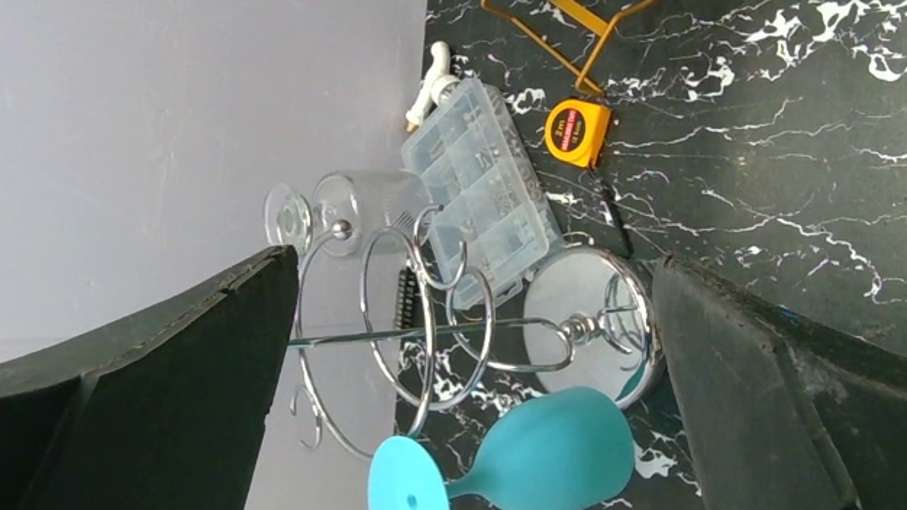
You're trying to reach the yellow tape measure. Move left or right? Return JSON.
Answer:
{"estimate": "right"}
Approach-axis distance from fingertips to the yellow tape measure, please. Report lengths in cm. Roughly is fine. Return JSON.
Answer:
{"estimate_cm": 32}
